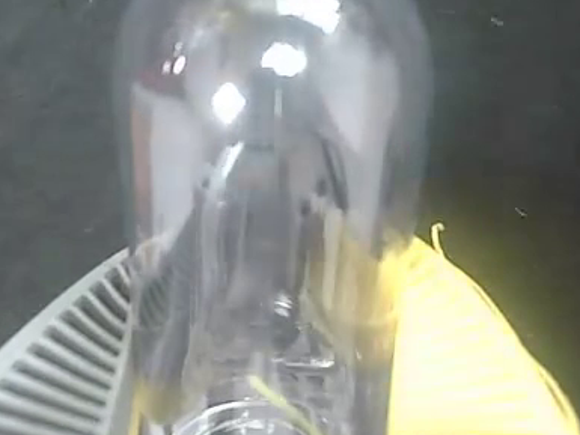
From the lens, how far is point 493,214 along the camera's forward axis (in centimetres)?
15.0

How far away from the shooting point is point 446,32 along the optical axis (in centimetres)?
13.5

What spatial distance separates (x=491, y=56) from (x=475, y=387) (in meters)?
0.072

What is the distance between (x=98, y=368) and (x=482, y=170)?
9.0cm

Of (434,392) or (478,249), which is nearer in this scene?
(434,392)

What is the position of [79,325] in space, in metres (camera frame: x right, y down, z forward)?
(-0.030, 0.015, 0.099)

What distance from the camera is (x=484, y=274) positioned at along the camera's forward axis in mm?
155

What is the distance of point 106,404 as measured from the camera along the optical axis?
0.301 ft

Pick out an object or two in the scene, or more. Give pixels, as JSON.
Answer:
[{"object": "held bottle", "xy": [273, 106]}]

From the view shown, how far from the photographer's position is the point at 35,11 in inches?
5.39

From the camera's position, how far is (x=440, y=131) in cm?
14.3

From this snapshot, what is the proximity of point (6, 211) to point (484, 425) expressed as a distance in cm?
11.4

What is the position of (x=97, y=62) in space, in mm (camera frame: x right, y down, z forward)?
(-40, -32, 141)

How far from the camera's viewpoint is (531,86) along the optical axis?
13.9 cm

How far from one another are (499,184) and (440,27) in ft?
0.118

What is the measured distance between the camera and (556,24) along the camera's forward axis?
13.4 centimetres
